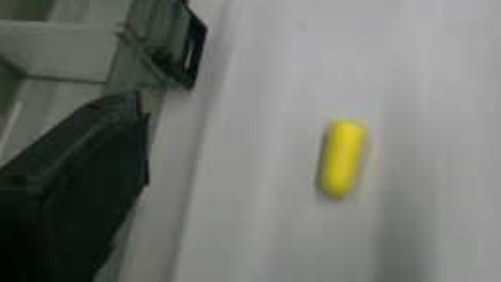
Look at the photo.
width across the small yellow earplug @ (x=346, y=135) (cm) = 1.2
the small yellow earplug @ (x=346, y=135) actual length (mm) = 25
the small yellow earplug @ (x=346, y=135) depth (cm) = 14.4
